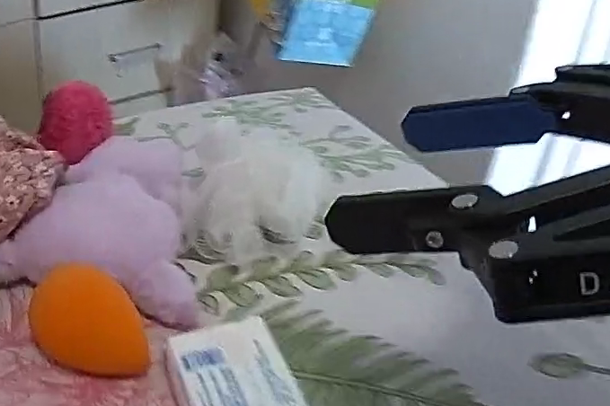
the orange egg-shaped sponge distance from lens: 25.0 cm.
width of the orange egg-shaped sponge in scene: 4.5 cm.
